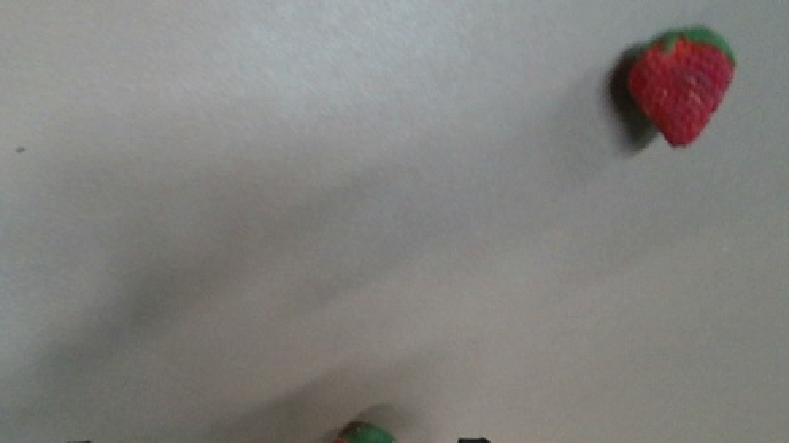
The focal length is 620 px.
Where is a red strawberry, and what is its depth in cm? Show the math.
Location: (683, 73)
Opposite edges: (654, 39), (714, 111)
Size in pixels = sqrt((714 - 654)^2 + (111 - 39)^2) = 94 px
Real size ≈ 3.1 cm
Depth = focal length * real size / size in pixels = 620 * 3.1 / 94 = 20.4 cm
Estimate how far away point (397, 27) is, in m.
0.21
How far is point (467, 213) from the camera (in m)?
0.22
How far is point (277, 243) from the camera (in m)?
0.22
